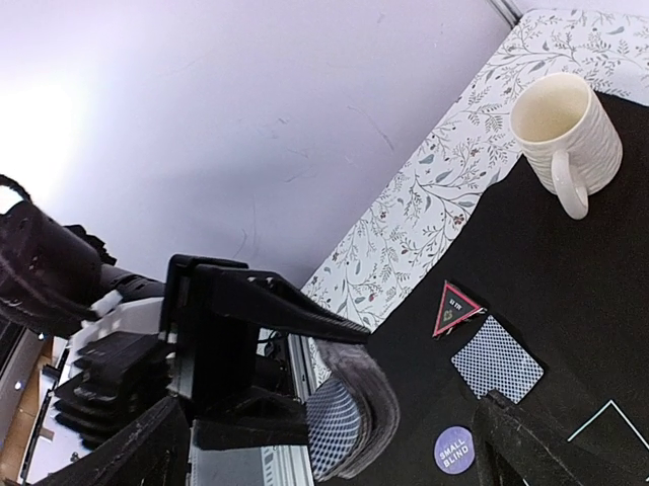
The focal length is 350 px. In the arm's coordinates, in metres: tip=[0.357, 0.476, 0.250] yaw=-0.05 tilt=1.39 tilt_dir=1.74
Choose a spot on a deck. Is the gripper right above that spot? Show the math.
Deck: pixel (355, 420)
Where the gripper would land: (561, 447)
Error right in the picture ≈ -0.014 m
Error up in the picture ≈ 0.008 m
Picture right, in the arm's axes = (cos(yaw), sin(yaw)) = (cos(-0.05), sin(-0.05)) = (0.999, -0.050)
Picture up, in the arm's axes = (-sin(yaw), cos(yaw)) = (0.050, 0.999)
Move = error right × picture right + error up × picture up = -0.014 × (0.999, -0.050) + 0.008 × (0.050, 0.999) = (-0.014, 0.009) m
New position = tip + move = (0.357, 0.476) + (-0.014, 0.009) = (0.343, 0.485) m
Distance to move = √((-0.014)² + 0.009²) = 0.017 m
Lined up (within 0.02 m)? 0.017 < 0.02, so yes
